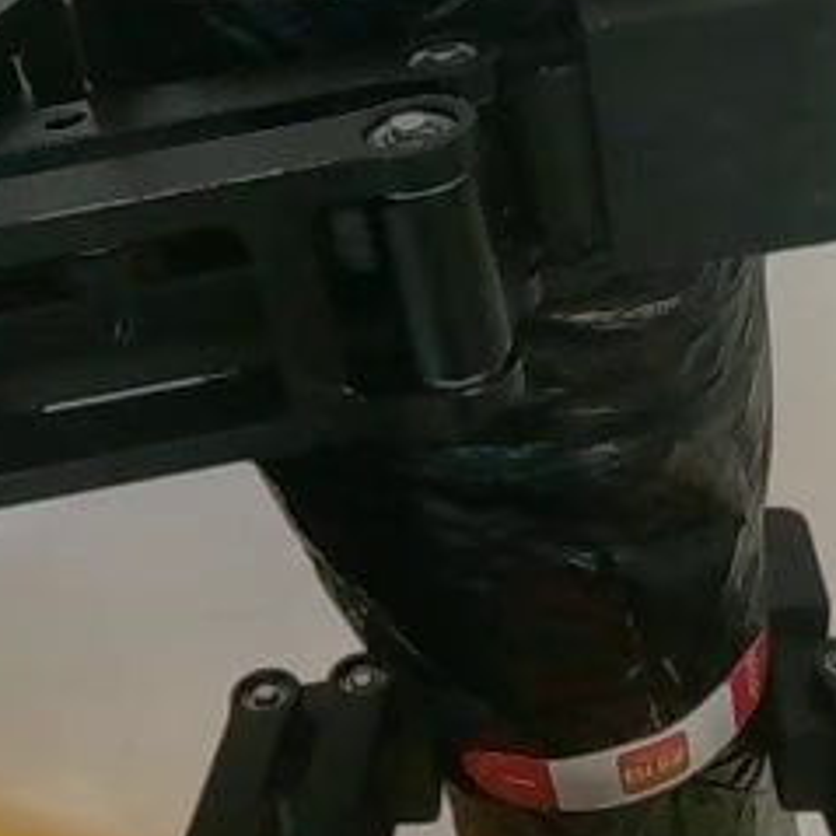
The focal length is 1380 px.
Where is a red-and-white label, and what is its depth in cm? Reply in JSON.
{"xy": [610, 778], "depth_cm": 14.0}
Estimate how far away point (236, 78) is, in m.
0.097
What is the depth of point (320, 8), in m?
0.097
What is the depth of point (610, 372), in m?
0.111
